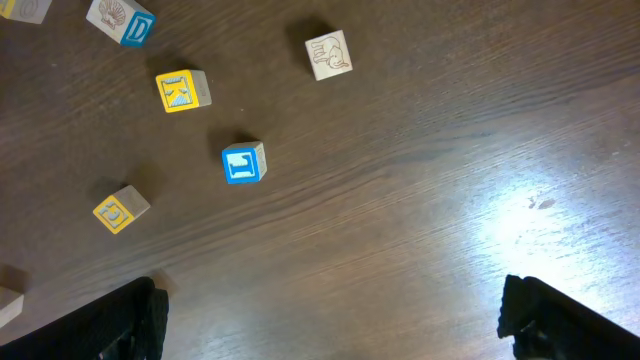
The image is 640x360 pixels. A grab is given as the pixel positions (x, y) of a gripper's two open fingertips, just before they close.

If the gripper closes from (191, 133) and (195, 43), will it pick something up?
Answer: Yes

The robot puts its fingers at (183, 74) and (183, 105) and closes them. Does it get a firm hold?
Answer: No

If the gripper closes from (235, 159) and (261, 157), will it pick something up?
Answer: No

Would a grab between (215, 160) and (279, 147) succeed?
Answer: Yes

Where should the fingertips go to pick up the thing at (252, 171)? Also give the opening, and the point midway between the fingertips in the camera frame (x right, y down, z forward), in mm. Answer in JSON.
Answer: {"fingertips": [[228, 121], [270, 192]], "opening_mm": 77, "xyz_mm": [-63, -20, 304]}

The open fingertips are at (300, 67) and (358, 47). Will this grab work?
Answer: Yes

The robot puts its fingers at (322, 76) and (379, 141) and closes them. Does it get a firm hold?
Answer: No

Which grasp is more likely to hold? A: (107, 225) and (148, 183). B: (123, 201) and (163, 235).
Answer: A

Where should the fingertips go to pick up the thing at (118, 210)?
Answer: [[104, 191], [142, 227]]

